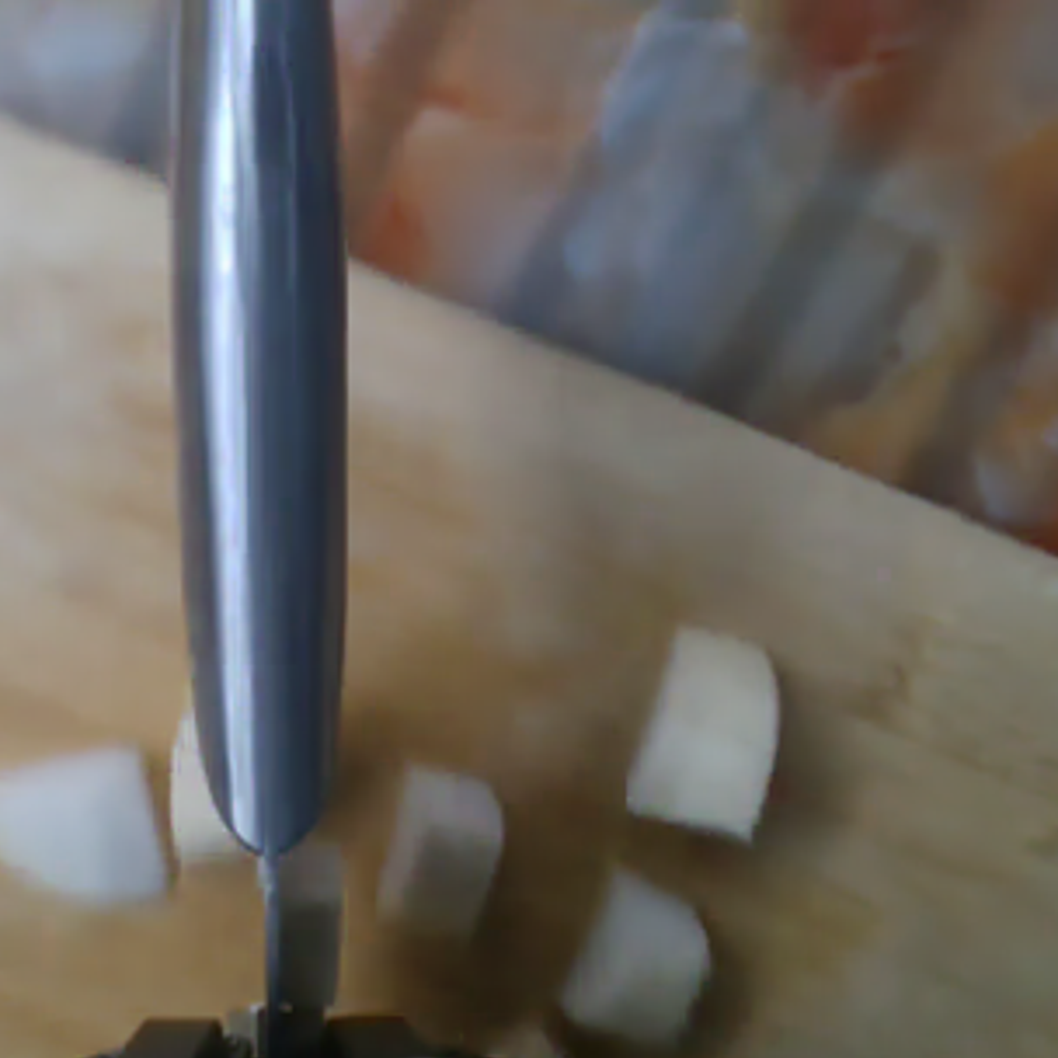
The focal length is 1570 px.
Toward which side of the image, left or right, must the white radish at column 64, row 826 move to be horizontally centred?
[a] right [b] left
-> a
Is the measured width of the small slice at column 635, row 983 above 10 mm?
[a] Yes [b] No
-> a
Relative to the wooden cutting board at column 1052, row 913, which way is the white radish in the photo: right or left?
[a] right [b] left
-> b
